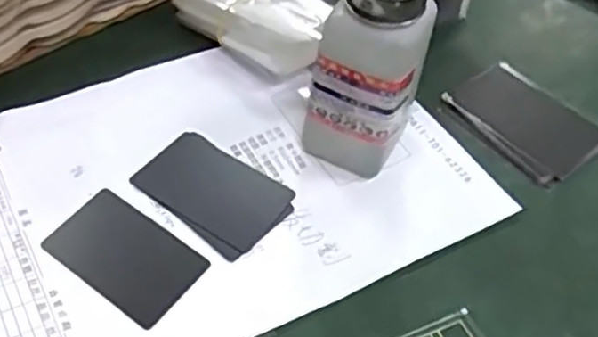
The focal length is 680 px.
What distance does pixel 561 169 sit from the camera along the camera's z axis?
0.442 meters

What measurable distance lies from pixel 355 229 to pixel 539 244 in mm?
102

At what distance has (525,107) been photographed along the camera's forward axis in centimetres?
47.5

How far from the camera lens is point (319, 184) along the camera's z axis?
0.422 m

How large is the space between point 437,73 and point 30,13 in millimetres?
279

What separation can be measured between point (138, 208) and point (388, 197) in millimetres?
150

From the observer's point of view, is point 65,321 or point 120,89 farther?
point 120,89

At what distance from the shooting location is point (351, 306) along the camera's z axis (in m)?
0.368

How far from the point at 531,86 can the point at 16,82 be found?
0.355 m

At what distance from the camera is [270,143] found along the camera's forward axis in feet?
1.434

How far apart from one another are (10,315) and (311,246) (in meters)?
0.170

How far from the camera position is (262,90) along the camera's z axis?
0.465 m

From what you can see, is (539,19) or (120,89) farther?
(539,19)

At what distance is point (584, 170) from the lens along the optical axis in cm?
44.3

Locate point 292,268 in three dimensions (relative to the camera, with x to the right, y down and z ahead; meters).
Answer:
(-0.004, 0.056, 0.381)

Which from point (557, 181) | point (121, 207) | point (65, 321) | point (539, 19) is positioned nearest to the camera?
point (65, 321)

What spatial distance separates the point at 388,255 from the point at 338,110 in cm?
8.7

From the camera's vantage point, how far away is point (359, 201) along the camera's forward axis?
0.417 metres

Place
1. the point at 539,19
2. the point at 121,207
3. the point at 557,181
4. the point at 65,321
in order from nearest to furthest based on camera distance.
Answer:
the point at 65,321, the point at 121,207, the point at 557,181, the point at 539,19

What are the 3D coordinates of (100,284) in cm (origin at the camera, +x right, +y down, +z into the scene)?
(-10.9, 6.4, 36.3)

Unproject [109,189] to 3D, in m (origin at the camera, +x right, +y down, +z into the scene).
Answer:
(-0.115, 0.013, 0.402)

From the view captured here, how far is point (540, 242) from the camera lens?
15.95 inches

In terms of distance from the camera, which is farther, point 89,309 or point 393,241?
point 393,241
